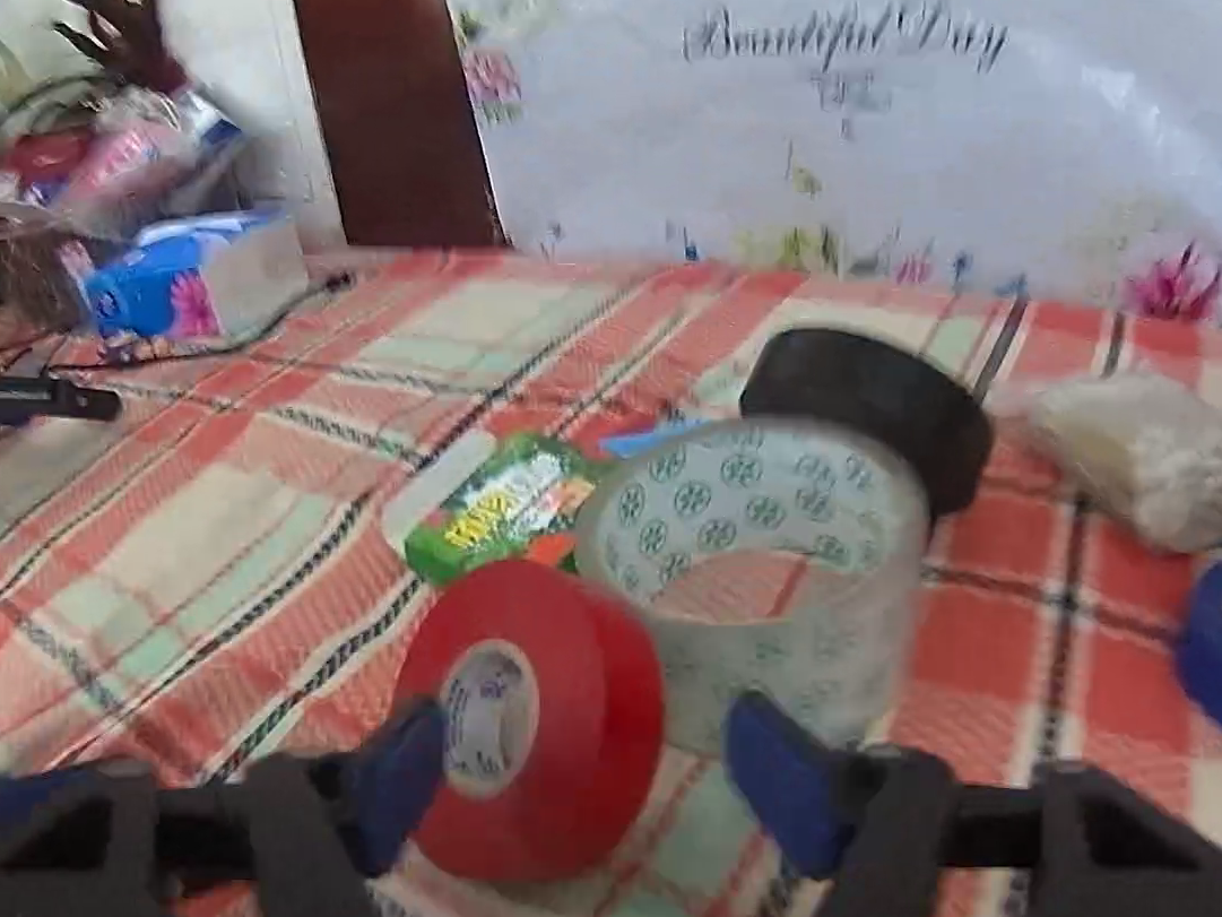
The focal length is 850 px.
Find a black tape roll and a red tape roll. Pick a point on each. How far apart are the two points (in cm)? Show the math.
Black tape roll: at (871, 407), depth ≈ 21.6 cm
Red tape roll: at (565, 724), depth ≈ 16.2 cm
Offset in the image plane ≈ 10.6 cm
Depth offset = 21.6 − 16.2 = 5.4 cm
Total distance = √(offset in the image plane² + depth offset²) = √(10.6² + 5.4²) = 11.9 cm
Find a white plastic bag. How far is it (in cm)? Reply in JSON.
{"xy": [1142, 452], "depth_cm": 21.3}
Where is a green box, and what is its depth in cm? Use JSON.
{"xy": [509, 509], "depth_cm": 25.6}
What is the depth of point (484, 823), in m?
0.169
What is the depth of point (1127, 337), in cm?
31.7
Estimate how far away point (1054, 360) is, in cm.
31.2
